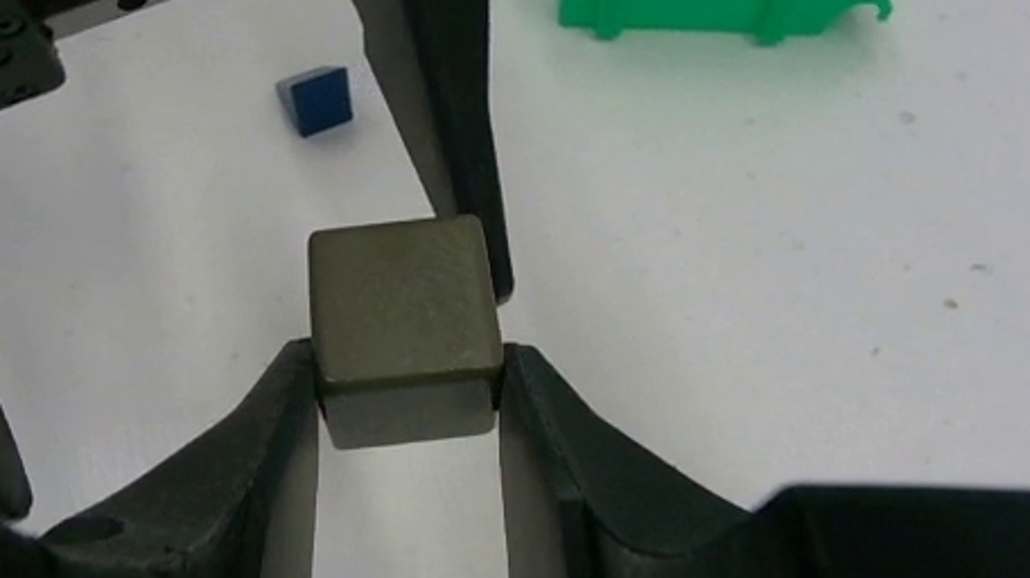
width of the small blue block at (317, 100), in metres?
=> roughly 0.033 m
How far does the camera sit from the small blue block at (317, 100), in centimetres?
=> roughly 44.3 cm
